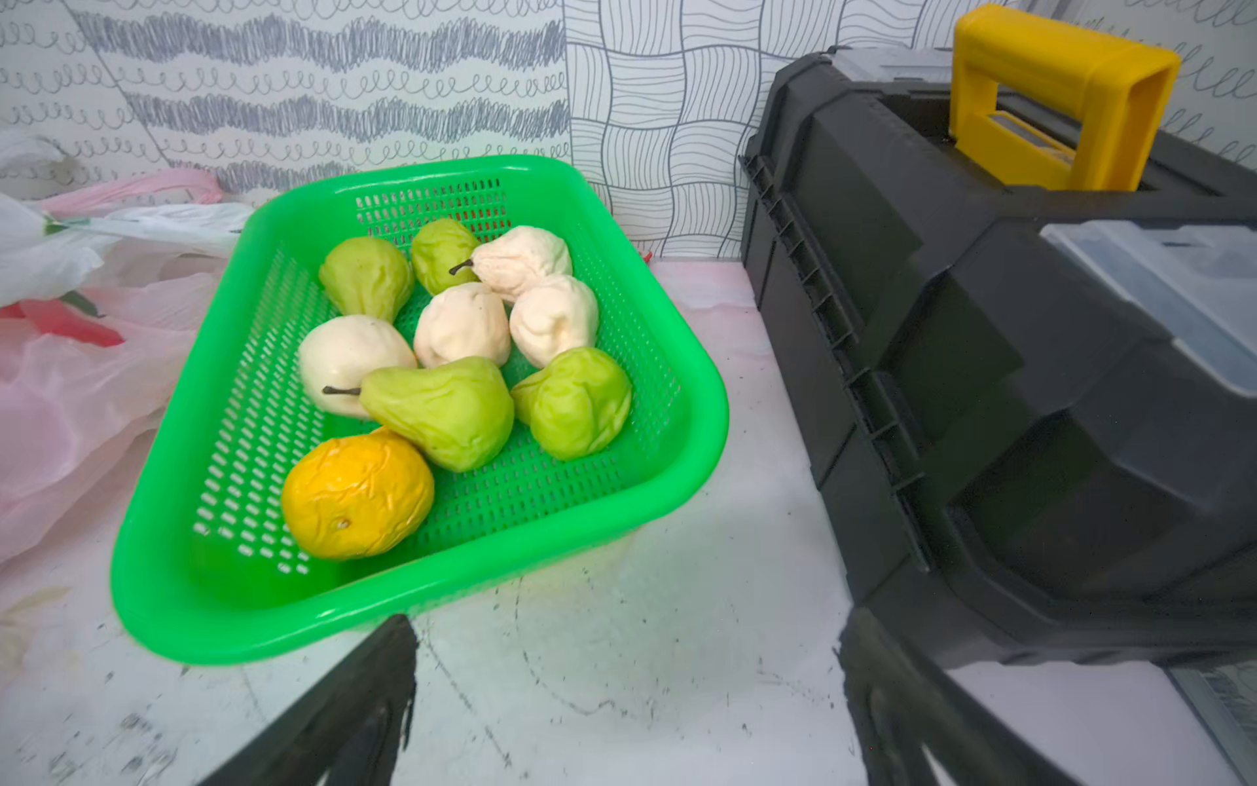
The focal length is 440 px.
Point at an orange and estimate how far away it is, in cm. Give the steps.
Location: (357, 494)
Opposite edges: (344, 438), (373, 555)
Span in pixels = sqrt((373 - 344)^2 + (555 - 438)^2) = 121 px
True span: about 6.0 cm
Depth = focal length * true span / span in pixels = 440 * 6.0 / 121 = 21.8 cm
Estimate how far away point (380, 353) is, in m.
0.284
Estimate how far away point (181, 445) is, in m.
0.198
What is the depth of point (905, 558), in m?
0.191
